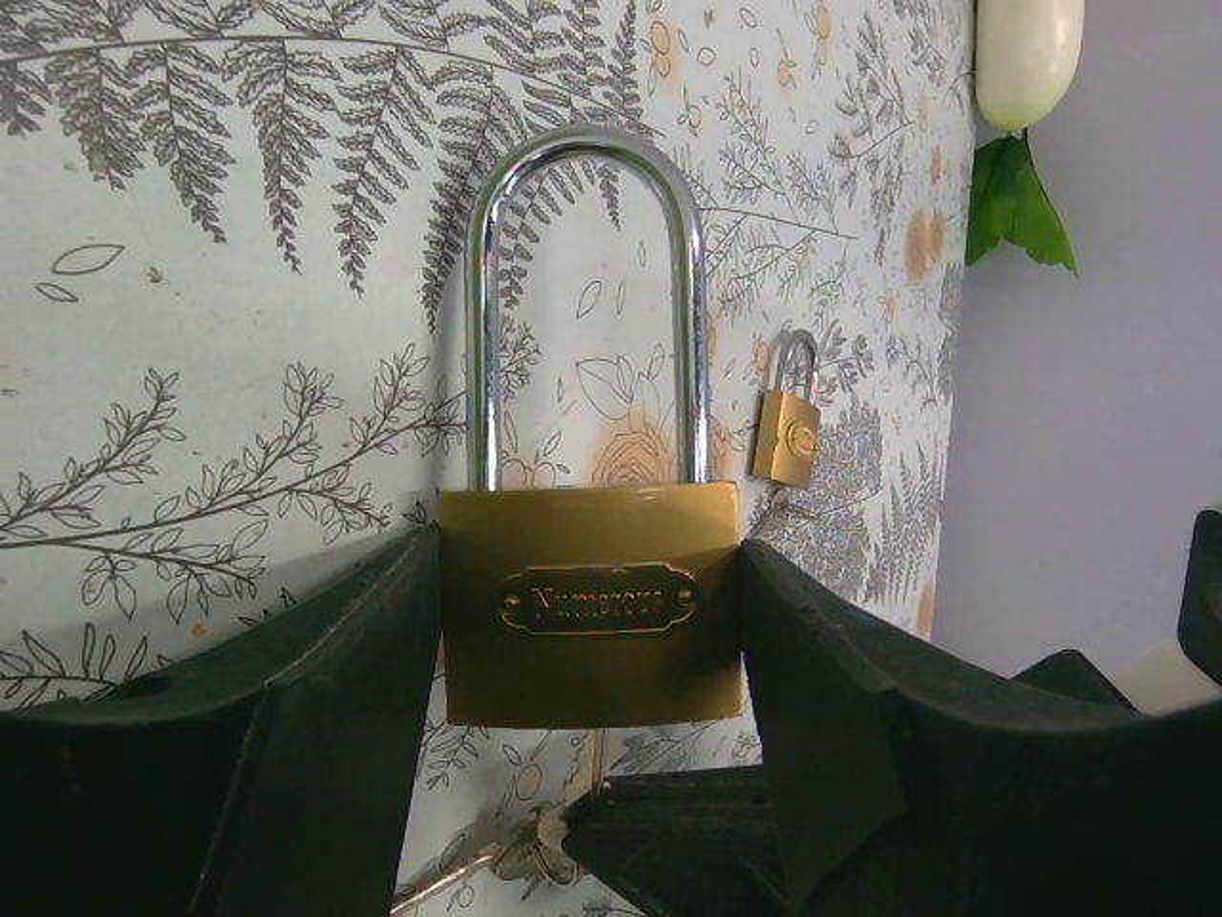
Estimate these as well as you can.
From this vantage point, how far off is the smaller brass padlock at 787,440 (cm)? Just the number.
26.2

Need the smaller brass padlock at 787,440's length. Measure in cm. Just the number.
5.7

